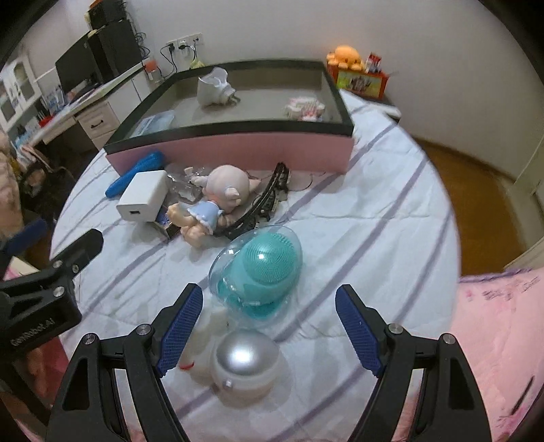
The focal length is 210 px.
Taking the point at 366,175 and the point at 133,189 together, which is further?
the point at 366,175

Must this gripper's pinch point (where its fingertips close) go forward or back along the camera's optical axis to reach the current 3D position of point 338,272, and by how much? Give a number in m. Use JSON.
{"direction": "forward", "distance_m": 0.022}

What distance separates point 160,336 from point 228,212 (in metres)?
0.12

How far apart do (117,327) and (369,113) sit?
0.42 m

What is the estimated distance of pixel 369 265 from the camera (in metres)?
0.15

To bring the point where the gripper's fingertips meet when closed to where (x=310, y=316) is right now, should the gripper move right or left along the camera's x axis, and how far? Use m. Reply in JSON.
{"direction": "right", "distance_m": 0.029}

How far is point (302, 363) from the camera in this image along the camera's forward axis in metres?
0.12

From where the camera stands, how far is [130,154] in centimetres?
19.4

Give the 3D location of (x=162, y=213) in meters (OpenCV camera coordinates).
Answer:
(-0.099, -0.019, 0.179)

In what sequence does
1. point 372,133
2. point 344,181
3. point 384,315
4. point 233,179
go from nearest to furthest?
point 384,315 → point 233,179 → point 344,181 → point 372,133

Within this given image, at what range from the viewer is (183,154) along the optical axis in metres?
0.20

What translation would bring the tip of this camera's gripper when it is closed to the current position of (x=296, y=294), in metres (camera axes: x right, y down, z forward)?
(0.020, 0.008, 0.017)

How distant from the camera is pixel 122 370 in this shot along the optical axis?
0.12m

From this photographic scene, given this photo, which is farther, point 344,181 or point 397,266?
point 344,181

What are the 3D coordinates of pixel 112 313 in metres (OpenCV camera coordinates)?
(-0.141, 0.073, 0.142)

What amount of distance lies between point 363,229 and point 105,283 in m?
0.25

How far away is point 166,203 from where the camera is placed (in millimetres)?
188

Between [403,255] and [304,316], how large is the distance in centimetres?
9.9

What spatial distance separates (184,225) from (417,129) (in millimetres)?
1784

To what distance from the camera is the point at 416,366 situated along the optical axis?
0.06 meters

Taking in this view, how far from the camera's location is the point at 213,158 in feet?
0.66

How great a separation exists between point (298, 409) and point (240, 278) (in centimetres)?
10.2

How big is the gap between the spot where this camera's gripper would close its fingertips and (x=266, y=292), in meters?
0.003

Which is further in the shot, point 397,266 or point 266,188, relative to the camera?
point 266,188

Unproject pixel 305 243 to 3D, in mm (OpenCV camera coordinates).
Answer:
(30, 9, 165)

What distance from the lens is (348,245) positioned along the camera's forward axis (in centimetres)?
16.1

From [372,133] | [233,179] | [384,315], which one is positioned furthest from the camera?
[372,133]
